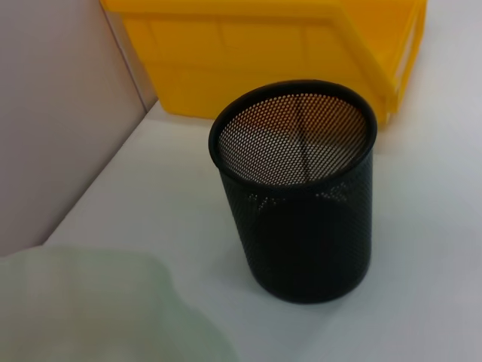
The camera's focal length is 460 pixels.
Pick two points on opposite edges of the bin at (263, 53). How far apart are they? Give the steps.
Actual size ≈ 21.9 cm
Opposite edges: (142, 65), (413, 65)
Size in the image = 413 - 142 = 271 px
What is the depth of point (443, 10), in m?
0.466
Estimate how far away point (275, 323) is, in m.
0.270
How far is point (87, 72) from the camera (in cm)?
37.0
